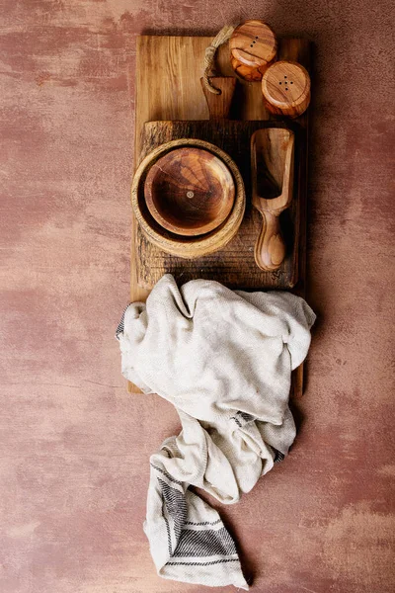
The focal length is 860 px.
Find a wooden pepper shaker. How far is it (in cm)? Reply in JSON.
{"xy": [252, 49], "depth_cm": 93.2}
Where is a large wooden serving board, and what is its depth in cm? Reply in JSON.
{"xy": [189, 104], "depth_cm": 98.4}
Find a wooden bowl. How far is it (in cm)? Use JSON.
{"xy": [191, 240], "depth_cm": 88.8}
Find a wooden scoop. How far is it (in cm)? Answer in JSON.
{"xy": [272, 190], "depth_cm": 93.3}
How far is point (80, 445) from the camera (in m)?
1.02
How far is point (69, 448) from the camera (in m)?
1.02
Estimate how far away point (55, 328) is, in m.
1.02
